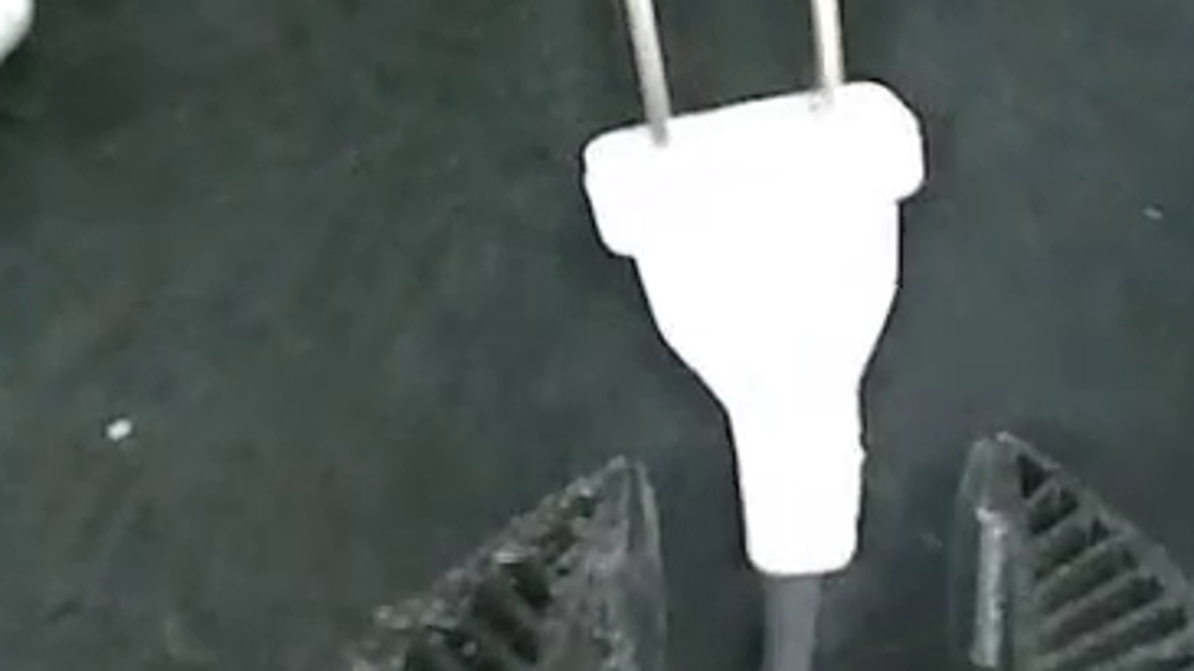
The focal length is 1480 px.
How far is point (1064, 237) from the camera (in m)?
0.121
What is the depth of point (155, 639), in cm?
12.5
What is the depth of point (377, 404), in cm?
12.0
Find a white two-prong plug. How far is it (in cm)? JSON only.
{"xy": [750, 207], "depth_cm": 10.8}
